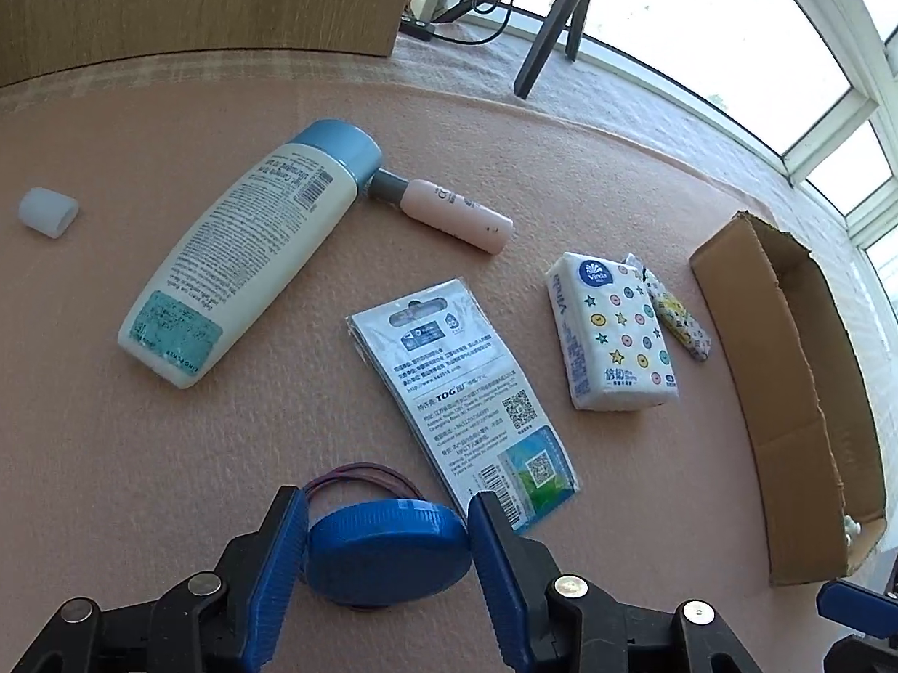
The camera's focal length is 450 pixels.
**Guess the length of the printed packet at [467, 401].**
About 10.7 centimeters.

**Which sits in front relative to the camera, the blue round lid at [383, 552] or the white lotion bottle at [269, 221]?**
The blue round lid.

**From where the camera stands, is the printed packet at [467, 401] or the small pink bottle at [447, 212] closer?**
The printed packet.

